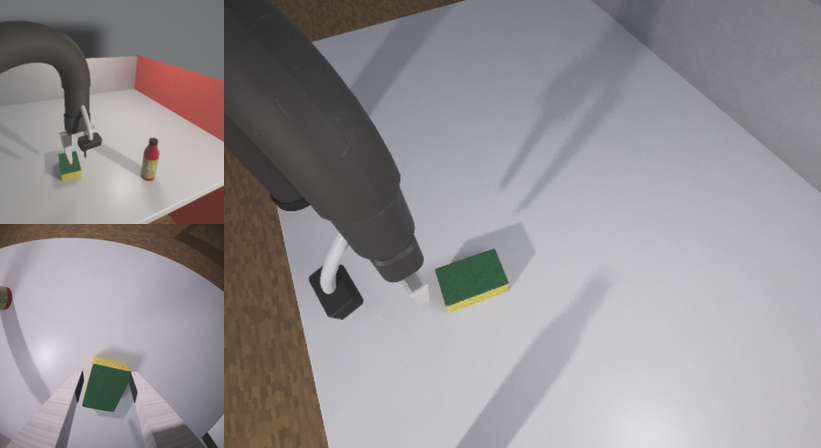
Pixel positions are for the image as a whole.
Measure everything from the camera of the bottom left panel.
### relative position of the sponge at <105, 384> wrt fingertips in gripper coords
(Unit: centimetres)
Left: 0.2 cm, down: 6.6 cm and forward: 6.9 cm.

